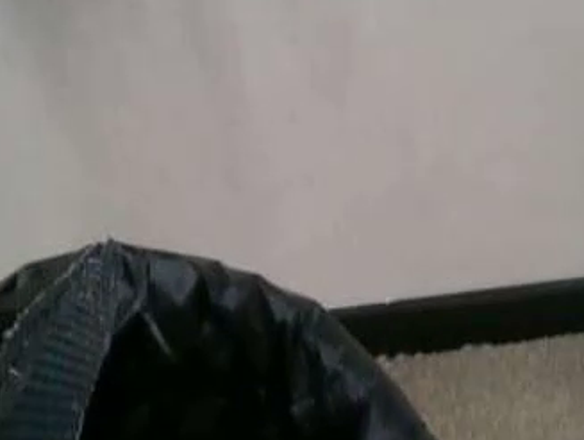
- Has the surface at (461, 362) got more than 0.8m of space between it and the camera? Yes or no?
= no
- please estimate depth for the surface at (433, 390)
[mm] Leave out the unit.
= 556
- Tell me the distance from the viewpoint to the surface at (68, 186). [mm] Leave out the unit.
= 485
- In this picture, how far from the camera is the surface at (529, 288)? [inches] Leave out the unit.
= 22.1
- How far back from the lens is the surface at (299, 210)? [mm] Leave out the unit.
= 510
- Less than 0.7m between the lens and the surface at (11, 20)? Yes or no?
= yes
